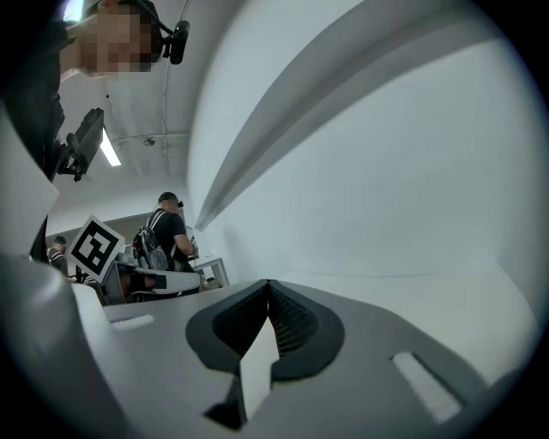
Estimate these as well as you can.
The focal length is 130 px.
Input: is the spot at 284,135 closer than 22 centimeters to the camera
Output: no
Input: How far off is the spot at 288,291 from whoever took this picture in centimetres?
Output: 8.6 centimeters
Input: How far is the spot at 174,141 from me, looking through this camera in centimetres?
Output: 201.9 centimeters
Input: Give the 3D distance separating the spot at 284,135 and the spot at 304,110. (Unit: centimetres)
Output: 14.5 centimeters
Input: If I drew a straight line from the spot at 288,291 to the spot at 281,262, how long would it be in centimetres?
Output: 68.5 centimeters
Input: The spot at 292,166 — depth in centimetres?
Output: 54.1 centimeters
Input: Depth reading at the spot at 304,110 in centimetres?
Output: 42.2 centimeters
Input: Is the spot at 281,262 or the spot at 166,141 the nearer one?
Output: the spot at 281,262
